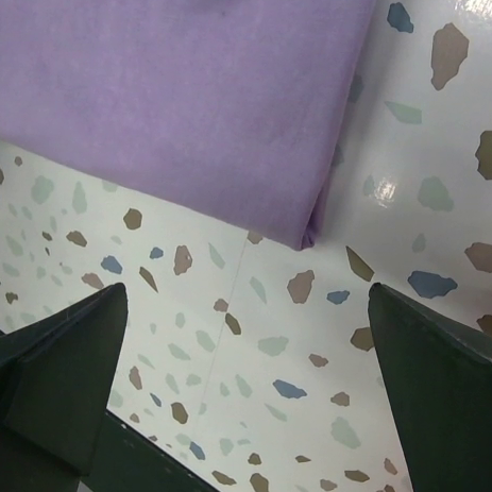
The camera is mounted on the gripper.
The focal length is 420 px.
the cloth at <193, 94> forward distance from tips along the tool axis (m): 0.099
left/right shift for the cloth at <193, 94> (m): left 0.026
